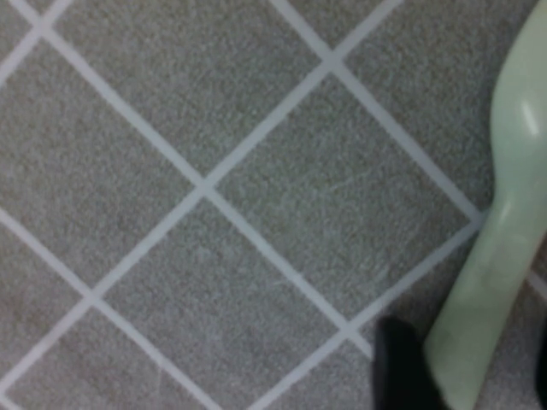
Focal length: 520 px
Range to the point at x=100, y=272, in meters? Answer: 0.123 m
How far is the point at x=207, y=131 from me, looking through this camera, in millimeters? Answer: 114 mm
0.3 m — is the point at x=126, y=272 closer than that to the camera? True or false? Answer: true
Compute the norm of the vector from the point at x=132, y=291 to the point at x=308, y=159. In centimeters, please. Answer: 5.2 cm
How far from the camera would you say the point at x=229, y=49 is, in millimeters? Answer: 110 mm
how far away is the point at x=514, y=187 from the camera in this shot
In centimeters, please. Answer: 10.2 cm
